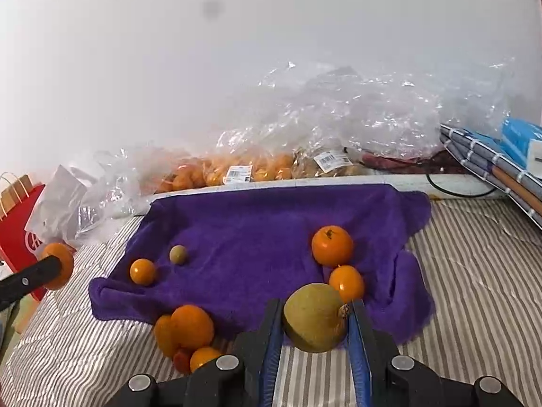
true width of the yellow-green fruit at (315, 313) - 23 mm.
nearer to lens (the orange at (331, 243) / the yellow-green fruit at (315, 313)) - The yellow-green fruit.
